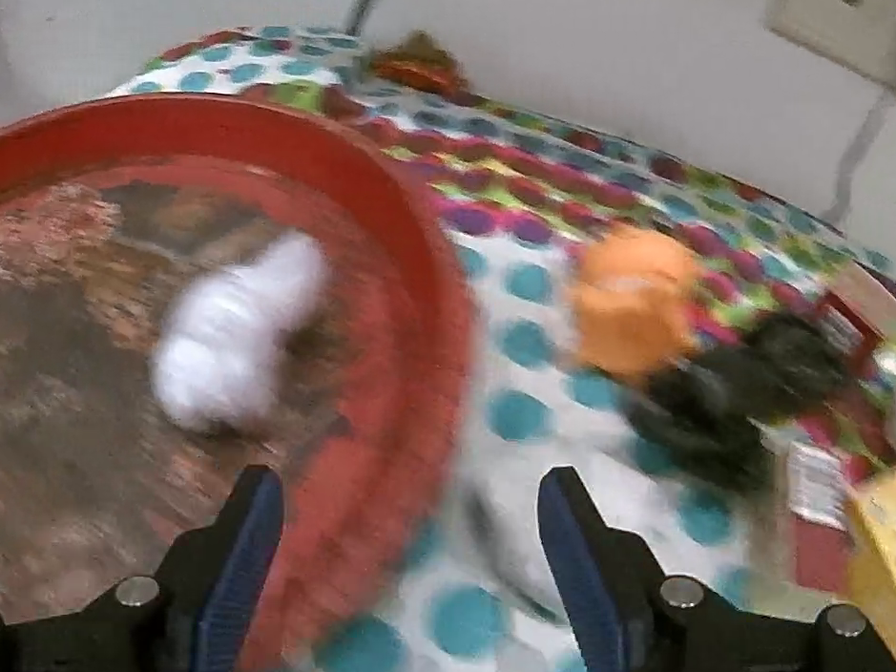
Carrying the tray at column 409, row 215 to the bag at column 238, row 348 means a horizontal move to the left in the frame.
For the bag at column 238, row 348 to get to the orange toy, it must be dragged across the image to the right.
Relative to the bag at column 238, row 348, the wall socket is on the right in the image.
